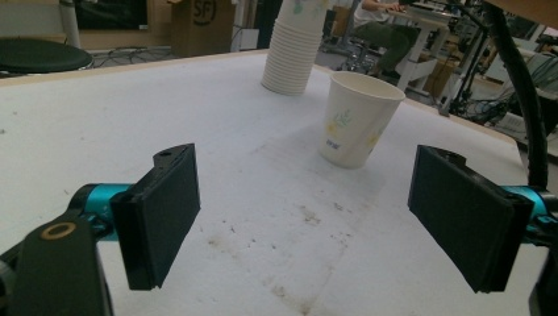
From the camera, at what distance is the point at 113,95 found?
0.33 m

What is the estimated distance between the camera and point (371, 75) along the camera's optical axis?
293.8cm

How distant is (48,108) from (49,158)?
89mm

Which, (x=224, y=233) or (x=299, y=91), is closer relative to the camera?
(x=224, y=233)

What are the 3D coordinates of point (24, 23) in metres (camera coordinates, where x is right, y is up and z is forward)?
(-1.288, 0.682, 1.437)

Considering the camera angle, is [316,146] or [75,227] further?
[316,146]

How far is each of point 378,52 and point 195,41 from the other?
2.16 metres

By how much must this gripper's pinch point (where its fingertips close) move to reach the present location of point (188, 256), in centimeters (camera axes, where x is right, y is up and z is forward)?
(-6.4, -5.2, 5.8)

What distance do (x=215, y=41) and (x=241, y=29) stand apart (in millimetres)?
385

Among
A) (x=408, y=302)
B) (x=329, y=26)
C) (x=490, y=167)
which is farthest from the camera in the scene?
(x=329, y=26)

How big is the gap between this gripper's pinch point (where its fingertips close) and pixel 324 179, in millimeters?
160

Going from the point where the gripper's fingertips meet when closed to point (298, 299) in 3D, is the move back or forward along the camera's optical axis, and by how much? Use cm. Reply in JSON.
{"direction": "forward", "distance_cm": 4.9}

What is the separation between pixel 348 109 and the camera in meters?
0.26

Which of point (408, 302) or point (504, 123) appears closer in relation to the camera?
point (408, 302)

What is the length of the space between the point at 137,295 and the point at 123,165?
117 mm

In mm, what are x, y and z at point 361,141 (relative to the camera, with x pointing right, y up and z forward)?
(79, 16, 274)

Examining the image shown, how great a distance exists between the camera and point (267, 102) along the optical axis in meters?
0.40

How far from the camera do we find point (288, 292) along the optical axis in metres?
0.17

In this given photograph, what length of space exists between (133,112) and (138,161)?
91 millimetres

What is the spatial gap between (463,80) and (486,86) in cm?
126.3

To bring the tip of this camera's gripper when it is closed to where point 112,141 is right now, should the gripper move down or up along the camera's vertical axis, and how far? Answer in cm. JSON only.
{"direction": "up", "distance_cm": 2.2}

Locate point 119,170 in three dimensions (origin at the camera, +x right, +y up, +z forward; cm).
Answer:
(-12.5, -1.0, 22.3)

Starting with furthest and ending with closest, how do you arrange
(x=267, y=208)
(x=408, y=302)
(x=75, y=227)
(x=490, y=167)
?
1. (x=490, y=167)
2. (x=267, y=208)
3. (x=408, y=302)
4. (x=75, y=227)

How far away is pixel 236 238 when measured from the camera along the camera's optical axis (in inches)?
7.49

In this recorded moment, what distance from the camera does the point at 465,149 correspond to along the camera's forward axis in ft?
1.35

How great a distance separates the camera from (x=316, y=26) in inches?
15.72

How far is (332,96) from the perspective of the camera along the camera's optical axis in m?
0.27
